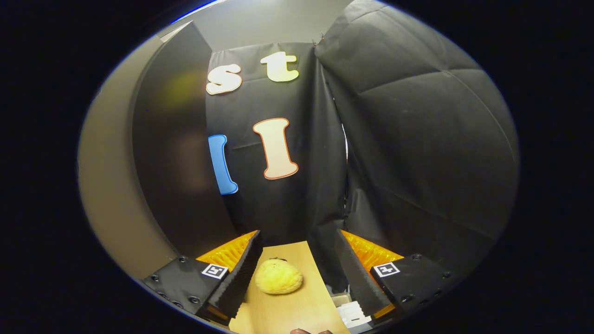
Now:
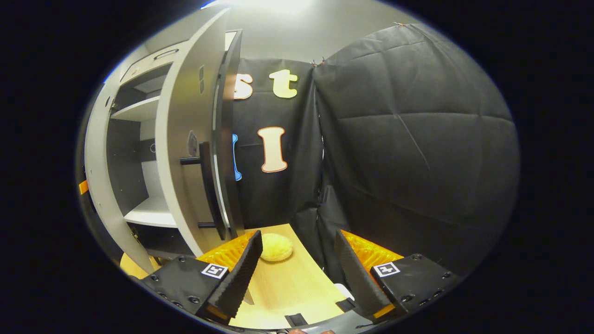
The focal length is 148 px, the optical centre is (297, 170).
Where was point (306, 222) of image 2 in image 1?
[330, 237]
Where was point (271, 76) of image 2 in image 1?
[262, 61]
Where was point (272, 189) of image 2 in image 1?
[281, 201]
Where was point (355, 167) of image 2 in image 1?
[394, 165]
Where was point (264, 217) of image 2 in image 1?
[273, 235]
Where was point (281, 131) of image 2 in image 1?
[284, 122]
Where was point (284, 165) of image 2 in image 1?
[294, 167]
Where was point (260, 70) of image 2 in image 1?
[249, 58]
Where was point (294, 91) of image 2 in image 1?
[294, 72]
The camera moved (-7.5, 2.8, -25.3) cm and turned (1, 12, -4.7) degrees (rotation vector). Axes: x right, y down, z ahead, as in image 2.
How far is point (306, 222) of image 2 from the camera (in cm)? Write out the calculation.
Match in image 1: (330, 237)
Lens distortion: too large to triangulate
Estimated depth ≈ 101.1 cm
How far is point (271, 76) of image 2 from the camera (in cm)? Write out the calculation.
Match in image 1: (262, 61)
Lens distortion: too large to triangulate
Estimated depth ≈ 81.9 cm
